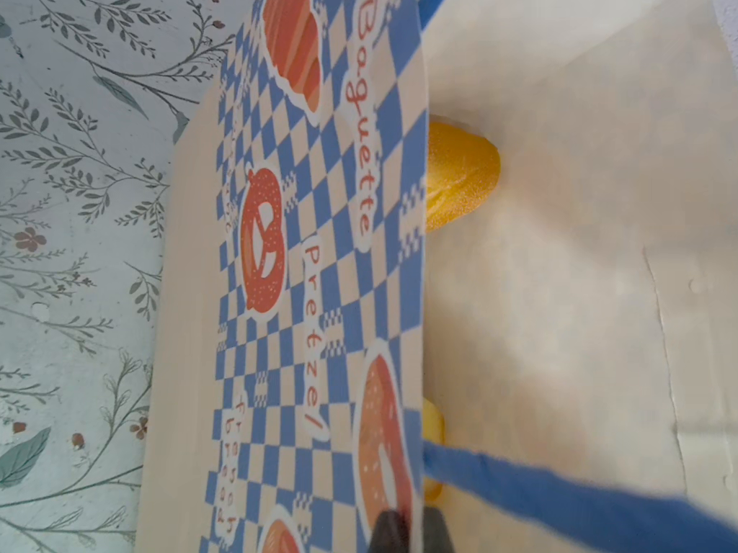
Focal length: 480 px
**Point 210,335 is how far from the camera in meters? Roughly is fine. Reply in plain English.**
The estimated depth of point 210,335 from the camera is 0.22 m.

**Range to point 383,4 in meters? Roughly is fine. Reply in plain English.**
The z-distance from the camera to point 383,4 is 0.10 m.

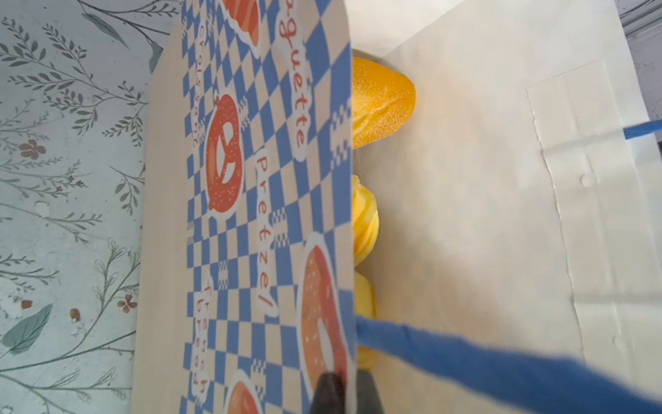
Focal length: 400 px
**The paper wall at pixel 245,123 is how far from the camera in meters? Roughly is fine. Reply in plain English.**
The estimated depth of the paper wall at pixel 245,123 from the camera is 0.14 m.

**Range to point 247,244 in meters? Roughly is fine. Reply in plain English.**
The z-distance from the camera to point 247,244 is 0.14 m.

